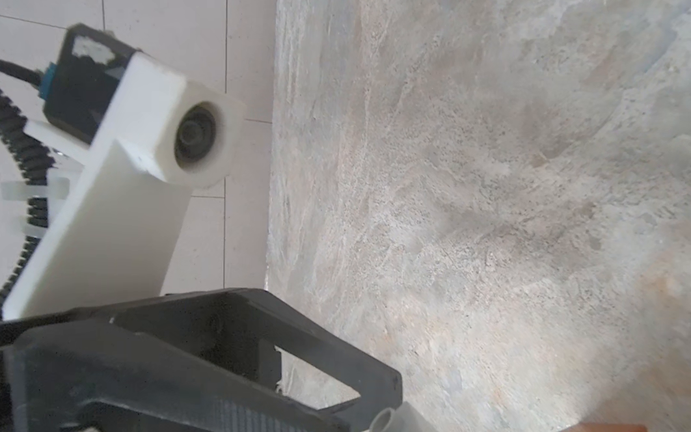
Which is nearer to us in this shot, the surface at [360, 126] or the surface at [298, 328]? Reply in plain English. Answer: The surface at [298, 328] is nearer.
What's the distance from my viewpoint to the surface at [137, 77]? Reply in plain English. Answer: 15.9 cm from the camera.
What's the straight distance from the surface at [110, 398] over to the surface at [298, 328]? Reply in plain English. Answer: Around 6.2 cm, point to point.
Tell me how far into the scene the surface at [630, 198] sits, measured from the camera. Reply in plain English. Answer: About 15.1 cm.
